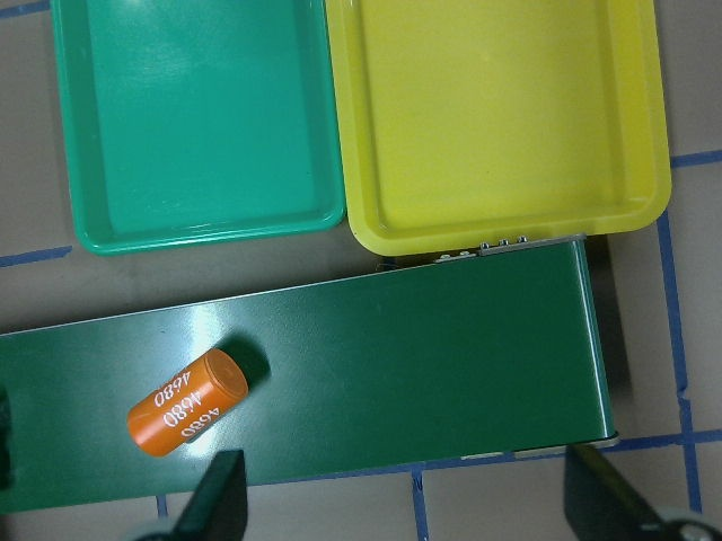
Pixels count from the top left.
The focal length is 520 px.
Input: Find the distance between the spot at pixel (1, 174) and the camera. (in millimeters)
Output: Around 507 mm.
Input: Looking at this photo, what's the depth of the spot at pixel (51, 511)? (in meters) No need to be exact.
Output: Around 0.51 m.
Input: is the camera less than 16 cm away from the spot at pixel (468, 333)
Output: No.
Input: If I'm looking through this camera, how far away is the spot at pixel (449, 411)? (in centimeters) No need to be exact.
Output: Around 40 cm.
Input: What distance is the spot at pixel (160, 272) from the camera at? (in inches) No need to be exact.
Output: Around 20 in.
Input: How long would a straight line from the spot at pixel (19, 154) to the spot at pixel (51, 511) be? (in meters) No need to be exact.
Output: Around 0.35 m.
